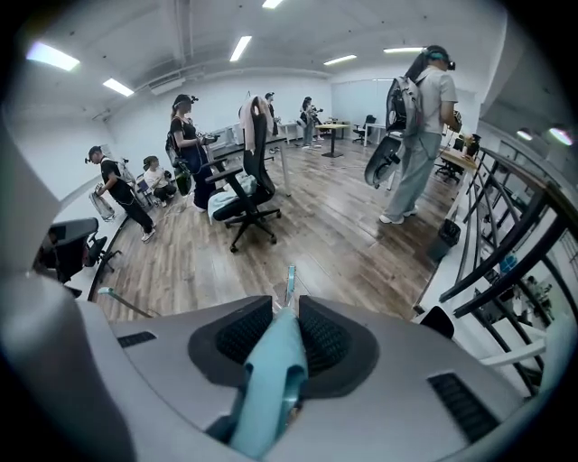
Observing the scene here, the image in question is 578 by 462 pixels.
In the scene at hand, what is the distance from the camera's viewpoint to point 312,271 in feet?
3.357

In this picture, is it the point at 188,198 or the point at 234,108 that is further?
the point at 234,108

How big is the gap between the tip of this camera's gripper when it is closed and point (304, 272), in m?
0.970

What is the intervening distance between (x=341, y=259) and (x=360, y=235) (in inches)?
13.86

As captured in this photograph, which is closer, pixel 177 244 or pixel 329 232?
pixel 329 232

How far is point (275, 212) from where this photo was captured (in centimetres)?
163.7

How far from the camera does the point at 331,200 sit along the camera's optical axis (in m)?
1.667

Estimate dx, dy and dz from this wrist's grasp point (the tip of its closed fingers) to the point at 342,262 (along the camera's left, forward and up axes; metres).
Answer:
(-0.458, 0.933, -0.211)

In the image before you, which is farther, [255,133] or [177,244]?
[177,244]

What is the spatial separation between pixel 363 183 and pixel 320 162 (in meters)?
1.224

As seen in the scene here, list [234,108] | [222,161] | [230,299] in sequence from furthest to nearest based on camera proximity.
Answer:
[234,108]
[222,161]
[230,299]

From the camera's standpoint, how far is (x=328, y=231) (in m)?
1.300

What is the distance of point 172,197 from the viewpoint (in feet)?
8.987

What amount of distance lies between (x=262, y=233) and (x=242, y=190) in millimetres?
596

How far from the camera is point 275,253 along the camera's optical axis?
119.7 cm

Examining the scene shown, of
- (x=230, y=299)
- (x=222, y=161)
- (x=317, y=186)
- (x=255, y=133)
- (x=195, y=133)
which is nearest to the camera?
(x=255, y=133)

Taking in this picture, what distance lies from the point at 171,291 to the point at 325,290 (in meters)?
1.387

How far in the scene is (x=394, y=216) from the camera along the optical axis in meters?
1.212

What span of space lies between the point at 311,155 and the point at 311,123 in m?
1.577

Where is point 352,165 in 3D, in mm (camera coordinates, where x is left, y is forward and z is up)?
(-1351, 2497, 1310)

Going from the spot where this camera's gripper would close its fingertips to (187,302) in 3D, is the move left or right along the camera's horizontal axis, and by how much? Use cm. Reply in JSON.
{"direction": "left", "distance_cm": 83.1}

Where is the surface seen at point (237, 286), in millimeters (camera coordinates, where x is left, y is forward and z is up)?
(394, 1005, -455)

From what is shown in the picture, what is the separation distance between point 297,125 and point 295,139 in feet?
1.780

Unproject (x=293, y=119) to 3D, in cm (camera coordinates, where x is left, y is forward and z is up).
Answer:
(-23.7, 428.9, 409.9)

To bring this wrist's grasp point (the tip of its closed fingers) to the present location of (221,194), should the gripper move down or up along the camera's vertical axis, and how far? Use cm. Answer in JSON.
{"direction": "up", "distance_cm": 33.5}

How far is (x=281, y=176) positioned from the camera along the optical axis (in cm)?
243.4

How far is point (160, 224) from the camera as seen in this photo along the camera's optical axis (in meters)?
1.939
